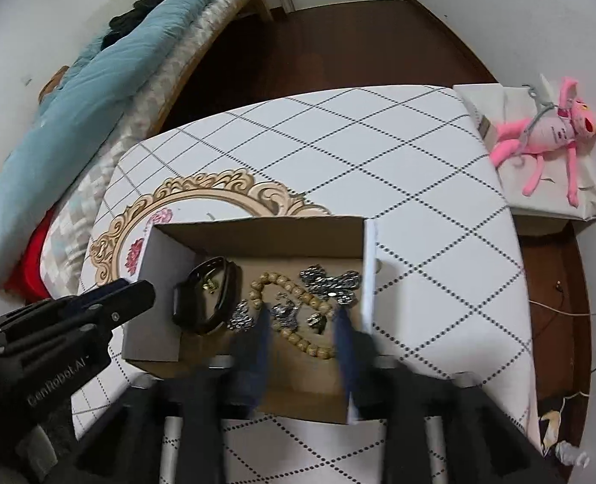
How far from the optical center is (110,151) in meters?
0.42

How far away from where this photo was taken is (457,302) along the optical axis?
0.589 feet

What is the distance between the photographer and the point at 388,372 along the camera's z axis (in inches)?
3.04

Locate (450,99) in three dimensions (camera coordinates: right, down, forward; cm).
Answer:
(19.0, -18.0, 25.5)

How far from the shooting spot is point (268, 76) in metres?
1.09

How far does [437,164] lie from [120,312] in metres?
0.29

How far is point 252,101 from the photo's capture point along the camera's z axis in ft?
3.40

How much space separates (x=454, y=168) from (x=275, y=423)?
28.6 cm

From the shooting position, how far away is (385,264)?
0.685 ft

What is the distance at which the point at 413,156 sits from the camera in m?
0.24

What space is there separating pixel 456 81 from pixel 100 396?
141.0cm

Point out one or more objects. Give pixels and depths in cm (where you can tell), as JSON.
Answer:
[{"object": "white table", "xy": [347, 159], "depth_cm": 25.7}, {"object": "open cardboard box", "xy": [262, 240], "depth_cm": 20.3}, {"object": "black wristband", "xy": [186, 302], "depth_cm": 21.6}, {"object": "pink plush toy", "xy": [553, 129]}, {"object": "blue quilt", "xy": [90, 95]}]

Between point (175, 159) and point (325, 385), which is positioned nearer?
point (325, 385)

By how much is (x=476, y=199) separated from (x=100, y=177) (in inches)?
23.45

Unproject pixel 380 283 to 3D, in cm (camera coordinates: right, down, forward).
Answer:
(6.7, 3.3, 20.4)

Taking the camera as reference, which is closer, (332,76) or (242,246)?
(242,246)

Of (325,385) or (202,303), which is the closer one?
(325,385)

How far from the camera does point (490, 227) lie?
19.1cm
